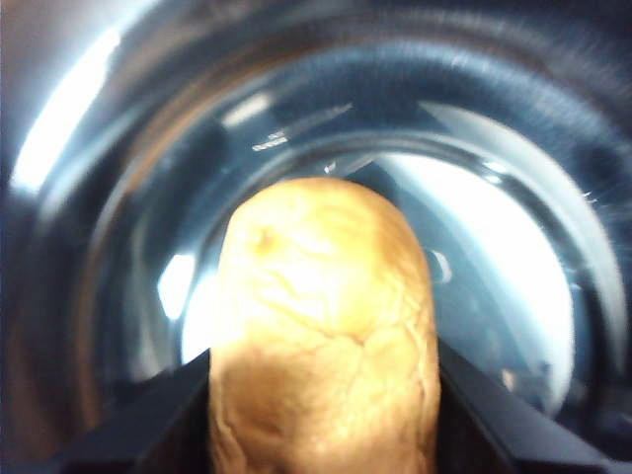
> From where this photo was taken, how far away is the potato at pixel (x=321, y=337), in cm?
8.9 cm
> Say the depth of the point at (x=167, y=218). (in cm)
15.1 cm
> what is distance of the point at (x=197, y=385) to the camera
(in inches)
3.6 in
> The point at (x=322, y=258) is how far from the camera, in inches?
3.8 in
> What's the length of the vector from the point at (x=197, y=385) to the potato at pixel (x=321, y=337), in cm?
2.7 cm
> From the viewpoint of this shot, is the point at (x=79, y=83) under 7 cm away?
no
